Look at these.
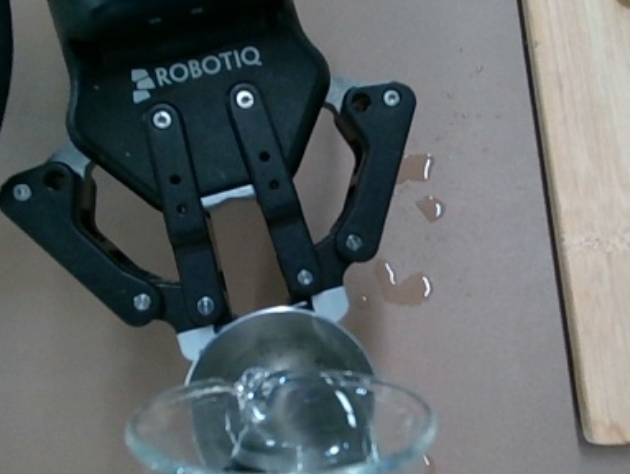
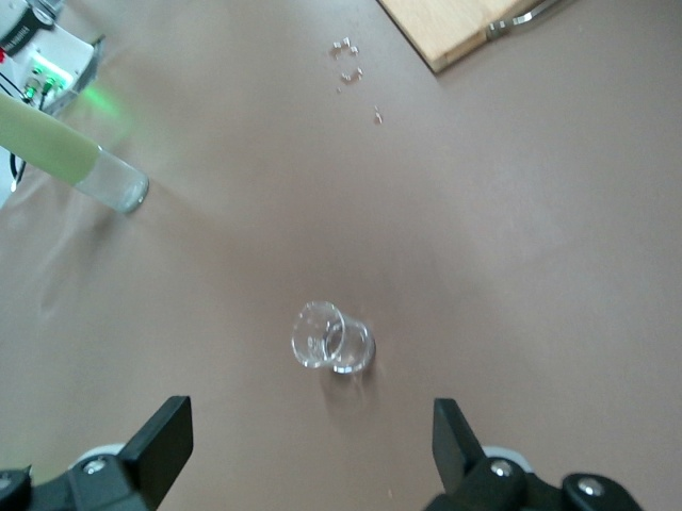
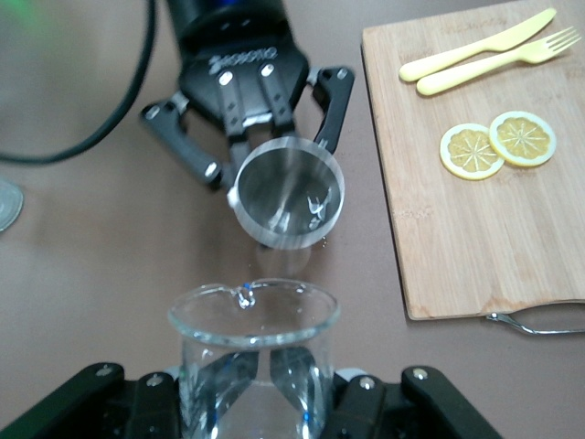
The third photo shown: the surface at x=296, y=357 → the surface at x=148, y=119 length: 6.8 inches.
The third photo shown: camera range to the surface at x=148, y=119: 8.3 inches.
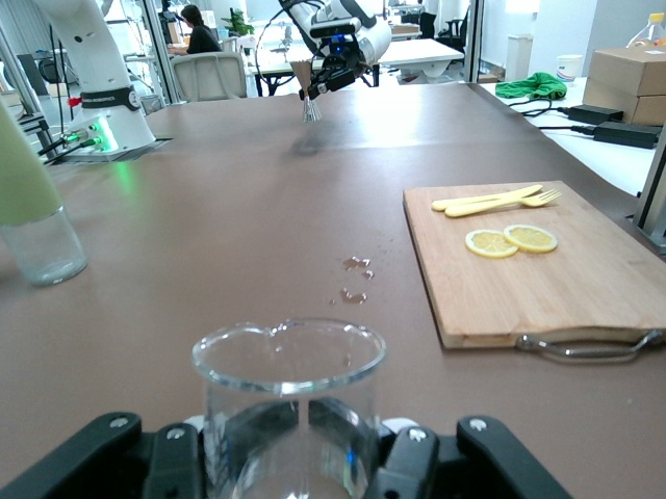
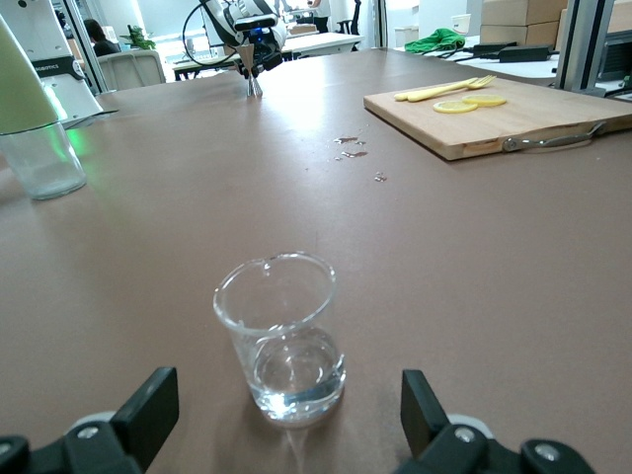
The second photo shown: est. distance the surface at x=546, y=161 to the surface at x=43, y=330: 28.1 inches.
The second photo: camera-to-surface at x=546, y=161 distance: 13.4 inches.
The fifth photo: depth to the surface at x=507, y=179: 13.6 inches.
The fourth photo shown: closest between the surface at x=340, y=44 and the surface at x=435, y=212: The surface at x=435, y=212.
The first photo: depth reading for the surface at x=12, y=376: 14.2 inches.
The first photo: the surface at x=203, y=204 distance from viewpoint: 7.4 inches.
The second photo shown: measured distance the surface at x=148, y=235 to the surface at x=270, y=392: 13.0 inches.
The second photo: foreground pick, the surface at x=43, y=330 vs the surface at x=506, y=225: The surface at x=506, y=225.
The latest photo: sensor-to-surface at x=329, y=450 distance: 6.0 inches.
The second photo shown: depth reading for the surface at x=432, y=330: 13.0 inches.
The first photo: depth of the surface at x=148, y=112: 7.4 inches.
